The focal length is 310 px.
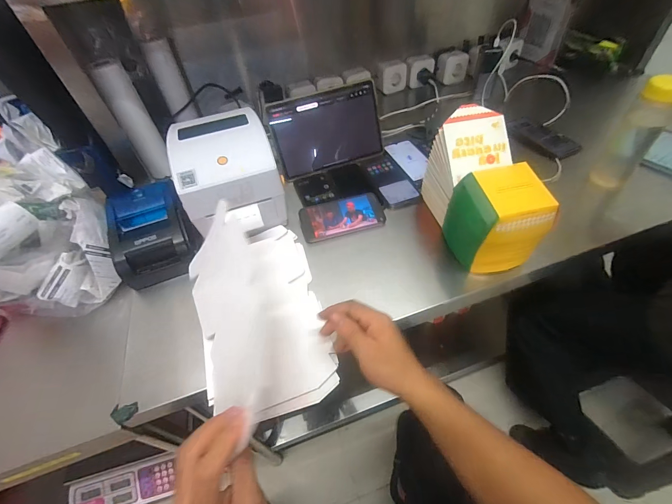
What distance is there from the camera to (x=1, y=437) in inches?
21.16

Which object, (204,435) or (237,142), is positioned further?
(237,142)

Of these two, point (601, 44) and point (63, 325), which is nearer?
point (63, 325)

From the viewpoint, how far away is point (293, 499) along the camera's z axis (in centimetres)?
99.2

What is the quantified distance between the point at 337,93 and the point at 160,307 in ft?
1.843

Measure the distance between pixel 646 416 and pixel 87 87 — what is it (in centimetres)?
183.3

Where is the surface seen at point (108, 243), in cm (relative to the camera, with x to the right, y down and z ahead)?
(-39.9, -1.5, 54.3)

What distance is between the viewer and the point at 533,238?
45.8 cm

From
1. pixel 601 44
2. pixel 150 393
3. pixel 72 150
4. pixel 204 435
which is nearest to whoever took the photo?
pixel 204 435

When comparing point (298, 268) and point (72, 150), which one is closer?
point (298, 268)

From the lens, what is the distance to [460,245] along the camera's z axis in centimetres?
52.8

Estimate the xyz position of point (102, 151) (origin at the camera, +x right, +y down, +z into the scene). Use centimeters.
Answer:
(-47.4, -20.5, 63.0)

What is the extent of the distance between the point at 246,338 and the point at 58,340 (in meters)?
0.474

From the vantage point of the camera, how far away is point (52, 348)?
626 millimetres

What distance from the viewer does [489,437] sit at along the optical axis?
0.325 meters

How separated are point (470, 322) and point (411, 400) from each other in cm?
79.6

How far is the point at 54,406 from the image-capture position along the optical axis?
0.622 meters

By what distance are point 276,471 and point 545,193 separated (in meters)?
1.112

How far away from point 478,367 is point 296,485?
0.714 m

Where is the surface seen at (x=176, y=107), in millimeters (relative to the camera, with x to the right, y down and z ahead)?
(-408, -370, 792)

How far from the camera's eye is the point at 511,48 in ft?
3.309

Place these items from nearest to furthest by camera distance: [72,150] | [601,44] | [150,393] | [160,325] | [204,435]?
1. [204,435]
2. [150,393]
3. [160,325]
4. [72,150]
5. [601,44]

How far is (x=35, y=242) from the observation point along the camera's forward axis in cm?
47.3
